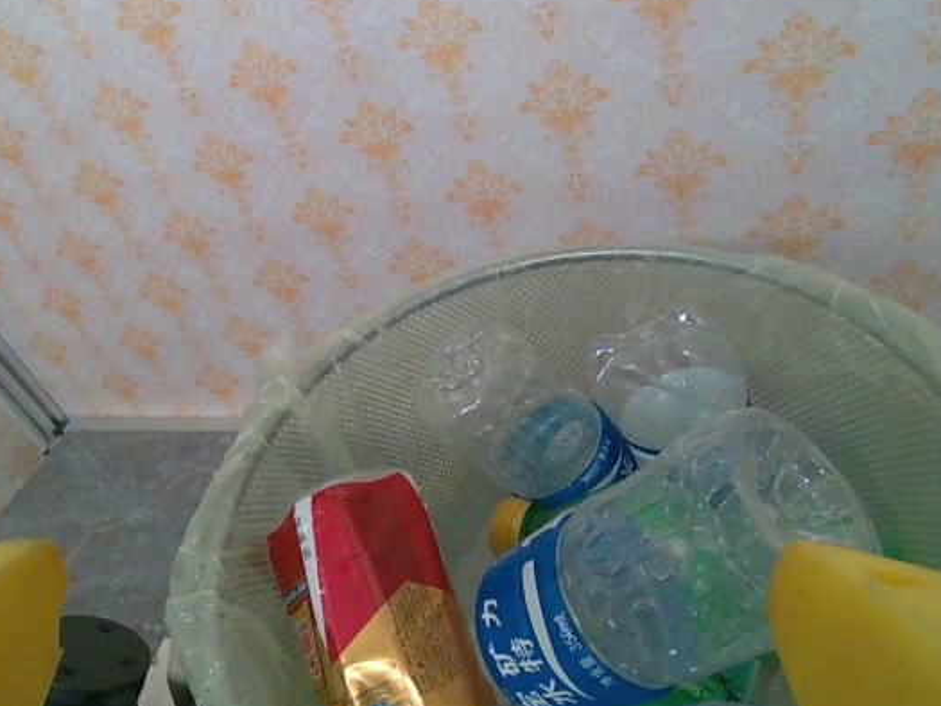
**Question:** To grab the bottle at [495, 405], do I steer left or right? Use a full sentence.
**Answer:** The bottle at [495, 405] lies to the gripper's right.

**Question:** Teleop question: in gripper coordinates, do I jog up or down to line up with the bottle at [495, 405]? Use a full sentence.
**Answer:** In the tool frame, the vertical direction toward the bottle at [495, 405] is down.

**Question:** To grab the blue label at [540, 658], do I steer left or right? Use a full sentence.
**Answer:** The blue label at [540, 658] lies to the gripper's right.

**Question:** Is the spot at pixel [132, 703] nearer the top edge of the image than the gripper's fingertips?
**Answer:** No.

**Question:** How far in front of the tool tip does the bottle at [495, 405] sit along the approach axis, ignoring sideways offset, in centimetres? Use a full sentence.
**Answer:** The remaining forward travel before the fingers are even with the bottle at [495, 405] is 19.9 cm.

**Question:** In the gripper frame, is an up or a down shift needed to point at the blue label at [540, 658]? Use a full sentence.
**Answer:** In the gripper's frame, pointing straight at the blue label at [540, 658] requires the gripper to move down.

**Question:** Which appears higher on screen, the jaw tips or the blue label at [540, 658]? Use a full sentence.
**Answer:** In the shot, the jaw tips appear higher than the blue label at [540, 658].

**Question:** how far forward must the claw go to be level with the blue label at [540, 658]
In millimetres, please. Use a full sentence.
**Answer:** The forward distance from the fingertips along the approach axis to the blue label at [540, 658] is 83 mm.

